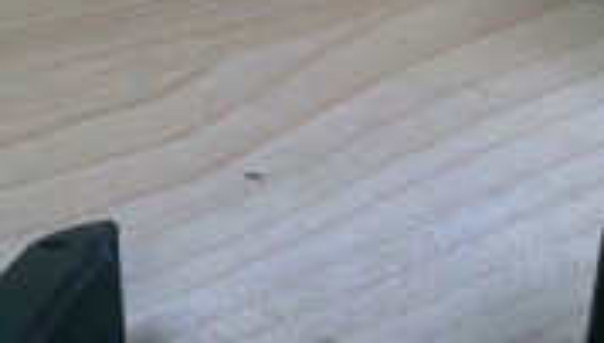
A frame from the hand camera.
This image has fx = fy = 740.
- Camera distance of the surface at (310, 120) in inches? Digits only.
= 5.3
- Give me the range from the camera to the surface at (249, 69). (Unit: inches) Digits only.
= 5.5
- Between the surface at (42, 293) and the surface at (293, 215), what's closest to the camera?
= surface at (42, 293)
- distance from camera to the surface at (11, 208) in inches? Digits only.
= 4.8
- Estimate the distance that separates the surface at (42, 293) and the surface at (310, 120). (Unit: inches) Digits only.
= 2.8
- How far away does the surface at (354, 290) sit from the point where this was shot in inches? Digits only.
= 4.5
